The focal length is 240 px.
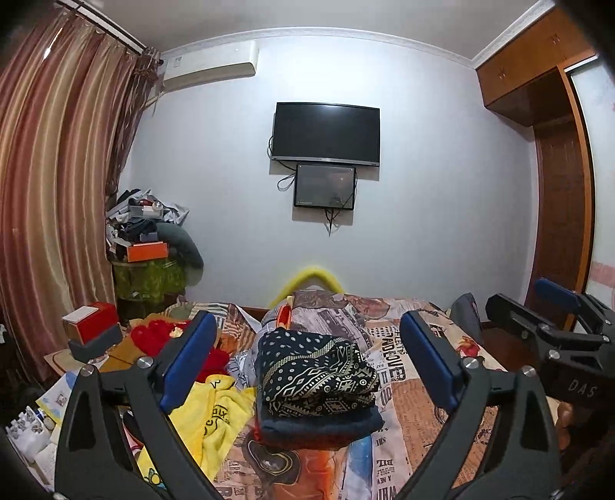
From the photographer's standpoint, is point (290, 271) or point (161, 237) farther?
point (290, 271)

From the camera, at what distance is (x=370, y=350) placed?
2.276 ft

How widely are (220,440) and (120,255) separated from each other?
1421 mm

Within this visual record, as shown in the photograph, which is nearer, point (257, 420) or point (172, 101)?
point (257, 420)

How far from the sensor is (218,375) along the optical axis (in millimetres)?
537

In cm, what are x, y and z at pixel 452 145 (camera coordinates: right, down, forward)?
(113.2, -80.7, 146.9)

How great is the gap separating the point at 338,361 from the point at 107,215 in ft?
6.167

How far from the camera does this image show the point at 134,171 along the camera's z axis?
161.0 cm

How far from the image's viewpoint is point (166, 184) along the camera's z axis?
5.312 ft

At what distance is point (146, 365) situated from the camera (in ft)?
0.221

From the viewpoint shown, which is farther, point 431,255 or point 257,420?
point 431,255

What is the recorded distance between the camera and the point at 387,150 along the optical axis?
1510 millimetres

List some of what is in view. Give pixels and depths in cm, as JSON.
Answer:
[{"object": "television", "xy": [326, 133], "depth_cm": 145.0}, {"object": "navy folded garment", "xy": [319, 425], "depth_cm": 32.8}, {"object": "smaller screen", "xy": [324, 192], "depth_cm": 150.0}, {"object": "printed bedspread", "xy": [404, 415], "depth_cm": 36.6}]

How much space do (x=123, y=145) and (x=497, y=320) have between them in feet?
7.509

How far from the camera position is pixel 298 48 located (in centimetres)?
139.6

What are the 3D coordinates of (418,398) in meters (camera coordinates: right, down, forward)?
(0.250, 0.341, 0.414)

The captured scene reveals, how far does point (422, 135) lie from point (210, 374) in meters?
1.887

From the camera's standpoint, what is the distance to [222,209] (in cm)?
163.1
